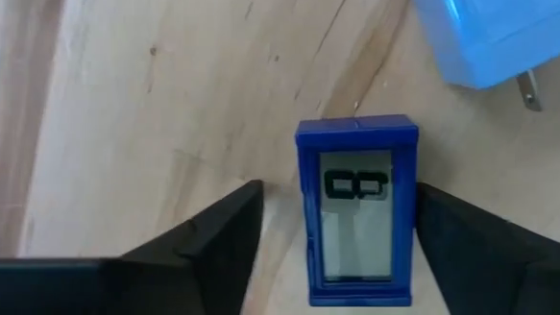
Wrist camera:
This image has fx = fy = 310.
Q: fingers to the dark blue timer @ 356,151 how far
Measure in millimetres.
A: 27
